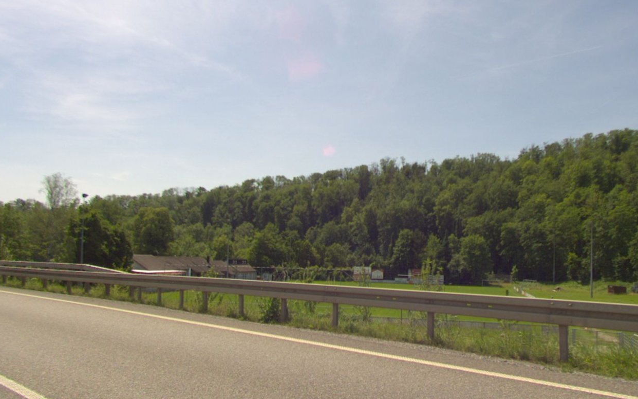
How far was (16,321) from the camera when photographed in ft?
34.6

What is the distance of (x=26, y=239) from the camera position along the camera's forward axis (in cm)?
7318

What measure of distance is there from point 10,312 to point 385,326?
43.6 m

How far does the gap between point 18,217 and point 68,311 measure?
72.4m

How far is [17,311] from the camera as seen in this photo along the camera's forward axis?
480 inches

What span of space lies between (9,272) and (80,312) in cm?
999

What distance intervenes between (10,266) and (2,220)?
58.9 m

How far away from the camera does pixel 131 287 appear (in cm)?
1380

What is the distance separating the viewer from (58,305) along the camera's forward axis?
13600 mm

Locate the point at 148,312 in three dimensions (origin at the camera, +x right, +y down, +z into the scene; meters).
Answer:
(-3.82, 2.47, 11.65)

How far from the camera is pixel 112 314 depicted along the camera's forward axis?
1131cm

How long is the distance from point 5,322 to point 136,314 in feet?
7.94

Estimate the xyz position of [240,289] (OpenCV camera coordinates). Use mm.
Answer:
(-1631, 1847, 10777)

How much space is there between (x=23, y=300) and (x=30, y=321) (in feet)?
17.9

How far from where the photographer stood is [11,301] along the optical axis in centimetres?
1479

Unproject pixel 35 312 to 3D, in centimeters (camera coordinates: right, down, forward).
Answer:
(-649, 254, 1205)

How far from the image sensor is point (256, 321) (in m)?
55.5

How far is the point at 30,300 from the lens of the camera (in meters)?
15.0
